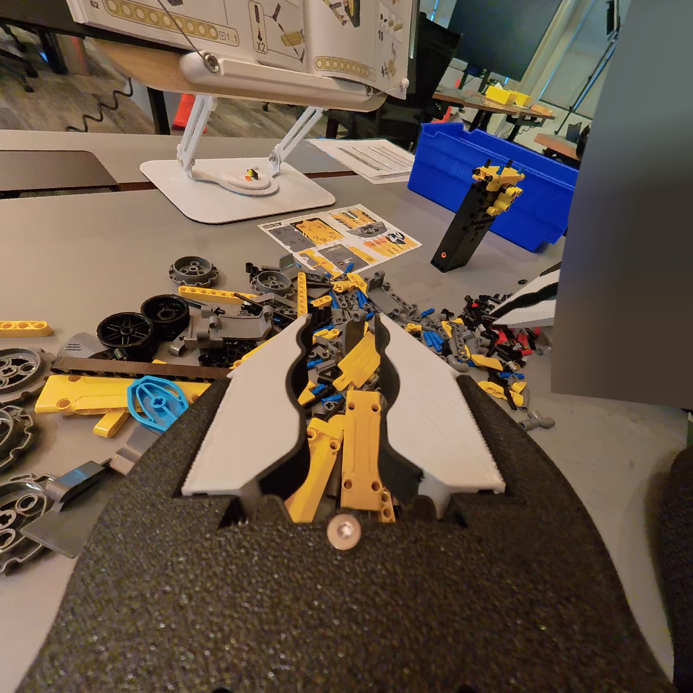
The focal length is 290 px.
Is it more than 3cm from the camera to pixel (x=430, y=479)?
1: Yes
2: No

1

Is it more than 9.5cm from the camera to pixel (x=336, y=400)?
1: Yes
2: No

1

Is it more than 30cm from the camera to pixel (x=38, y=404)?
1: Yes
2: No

2

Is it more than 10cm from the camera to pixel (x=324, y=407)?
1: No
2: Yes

2

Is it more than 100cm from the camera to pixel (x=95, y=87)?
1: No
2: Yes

2

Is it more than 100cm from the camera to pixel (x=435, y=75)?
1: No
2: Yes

2

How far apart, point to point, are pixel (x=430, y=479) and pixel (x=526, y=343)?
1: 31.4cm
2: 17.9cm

1

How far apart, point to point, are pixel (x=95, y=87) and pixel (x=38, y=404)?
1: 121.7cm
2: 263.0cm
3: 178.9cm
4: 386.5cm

4

